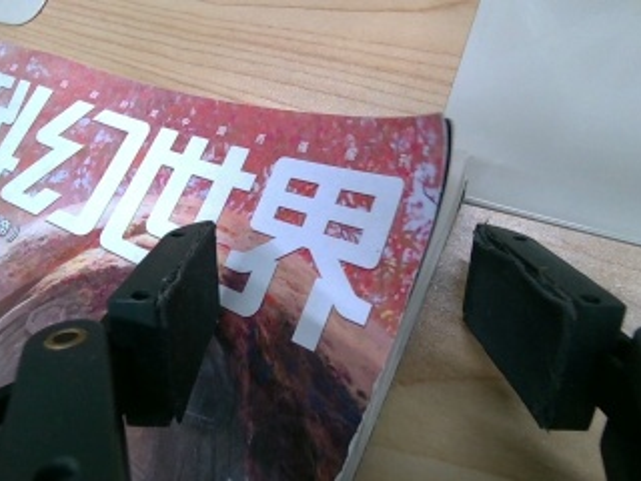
Prompt: Pixel <177, 129> is how far from the camera, in cm? Roughly is fine.
Response: 13

Prompt: Give me the direct distance from pixel <593, 211> to pixel <259, 365>. Report lengths in cm. Roughly is fine.
Response: 9

Prompt: Pick the nearer of pixel <115, 89> and pixel <593, 211>.
Response: pixel <593, 211>

Prompt: what is distance of pixel <609, 83> to the camera
Report lengths in cm. Roughly is fine.
Response: 12

Prompt: Tell me the distance between the camera and pixel <633, 133>. Report lengths in cm. Roughly is fine.
Response: 11

